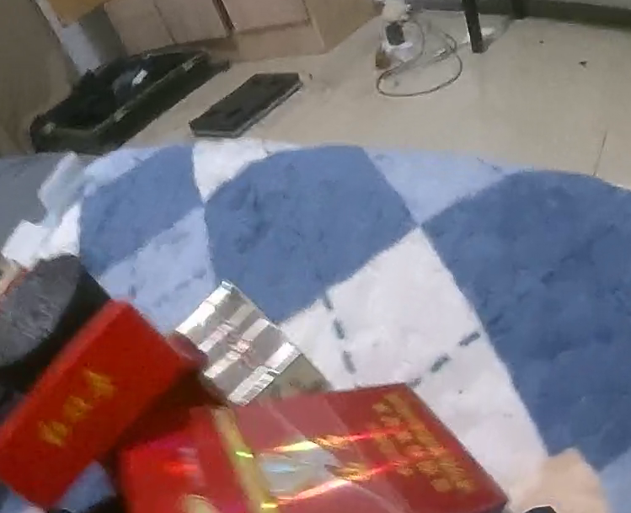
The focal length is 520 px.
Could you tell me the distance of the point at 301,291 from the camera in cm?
25.3

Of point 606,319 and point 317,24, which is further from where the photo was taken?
point 317,24

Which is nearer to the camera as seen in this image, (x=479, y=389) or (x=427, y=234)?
(x=479, y=389)

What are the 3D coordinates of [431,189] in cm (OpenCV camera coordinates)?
(6.0, -3.7, 26.9)

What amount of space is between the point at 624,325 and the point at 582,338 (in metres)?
0.018

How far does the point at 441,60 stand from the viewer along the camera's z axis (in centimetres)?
166.7

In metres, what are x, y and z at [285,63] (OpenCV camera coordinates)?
(-0.113, -0.783, 2.006)

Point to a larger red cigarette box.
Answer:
(318, 487)

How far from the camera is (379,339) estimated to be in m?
0.217

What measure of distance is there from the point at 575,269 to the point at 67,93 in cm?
248.8

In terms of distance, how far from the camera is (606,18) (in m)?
1.619

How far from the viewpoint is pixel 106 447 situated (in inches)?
5.91

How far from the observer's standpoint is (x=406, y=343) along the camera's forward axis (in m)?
0.210

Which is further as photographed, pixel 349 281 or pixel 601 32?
pixel 601 32

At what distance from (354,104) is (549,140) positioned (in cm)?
62.2

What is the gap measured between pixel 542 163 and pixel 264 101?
36.01 inches

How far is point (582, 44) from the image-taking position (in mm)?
1533

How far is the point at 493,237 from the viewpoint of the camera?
0.759 ft
